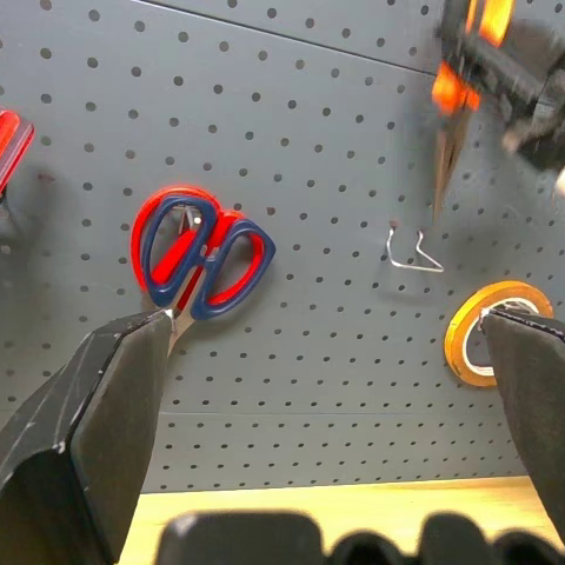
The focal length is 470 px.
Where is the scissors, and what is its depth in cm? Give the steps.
Pixel: (179, 283)
Opposite edges: (150, 197), (230, 310)
Size in pixels = √((230 - 150)² + (310 - 197)²) = 138 px
Actual size ≈ 9.7 cm
Distance from the camera = focal length × actual size / size in pixels = 470 × 9.7 / 138 = 33.0 cm
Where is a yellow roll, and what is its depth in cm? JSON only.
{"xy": [509, 291], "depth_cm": 40.6}
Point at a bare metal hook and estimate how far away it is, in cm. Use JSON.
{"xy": [438, 267], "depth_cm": 39.0}
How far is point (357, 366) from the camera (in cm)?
41.8
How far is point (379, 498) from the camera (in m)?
0.482
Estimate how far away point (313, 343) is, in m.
0.395
